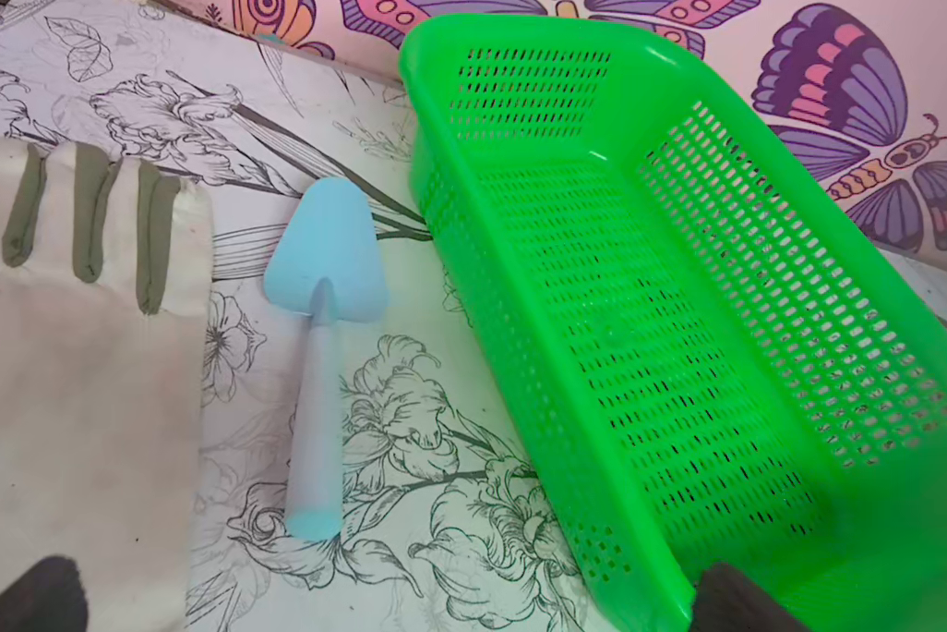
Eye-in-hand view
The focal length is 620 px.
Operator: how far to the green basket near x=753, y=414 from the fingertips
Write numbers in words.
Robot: three hundred ninety-seven millimetres
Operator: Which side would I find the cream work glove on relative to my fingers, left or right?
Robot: left
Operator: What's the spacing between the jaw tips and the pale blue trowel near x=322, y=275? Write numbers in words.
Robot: two hundred seventy-five millimetres
